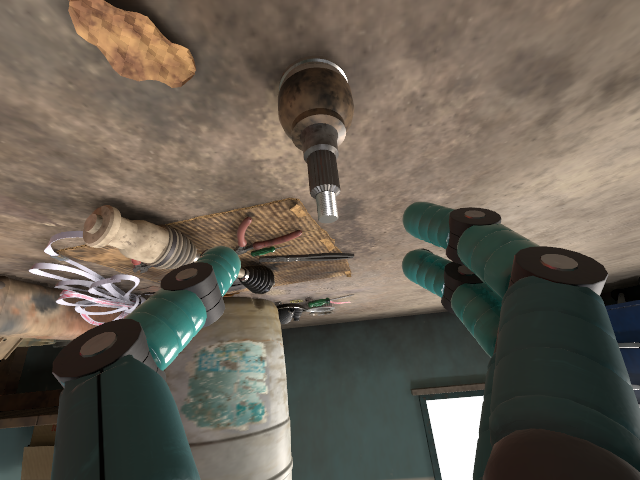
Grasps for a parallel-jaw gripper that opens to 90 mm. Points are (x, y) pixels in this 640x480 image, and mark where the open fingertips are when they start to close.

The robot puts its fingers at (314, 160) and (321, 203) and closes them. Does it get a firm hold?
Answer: Yes

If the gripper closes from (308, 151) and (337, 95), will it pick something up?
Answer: No

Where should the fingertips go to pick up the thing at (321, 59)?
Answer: [[298, 185], [349, 178]]

